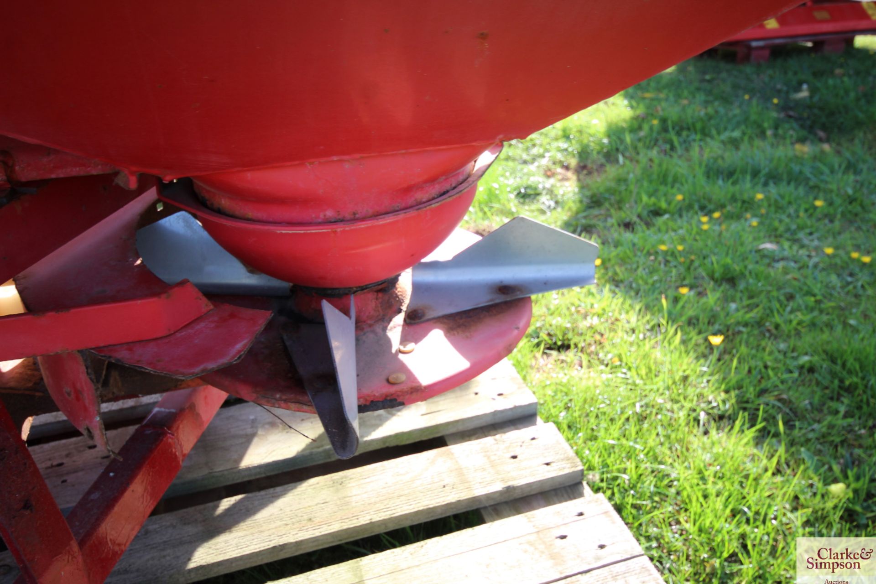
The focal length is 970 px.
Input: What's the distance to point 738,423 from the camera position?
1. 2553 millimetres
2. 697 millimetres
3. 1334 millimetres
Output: 3
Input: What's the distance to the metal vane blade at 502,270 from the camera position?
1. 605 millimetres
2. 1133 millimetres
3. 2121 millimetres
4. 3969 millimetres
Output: 2
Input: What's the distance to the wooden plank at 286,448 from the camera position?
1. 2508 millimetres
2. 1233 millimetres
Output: 2
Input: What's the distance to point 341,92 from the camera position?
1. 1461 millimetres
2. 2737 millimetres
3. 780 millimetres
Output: 3
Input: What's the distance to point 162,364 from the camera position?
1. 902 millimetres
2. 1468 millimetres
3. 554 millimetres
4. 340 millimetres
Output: 1
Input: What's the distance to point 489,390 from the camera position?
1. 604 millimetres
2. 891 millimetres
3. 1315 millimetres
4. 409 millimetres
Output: 3
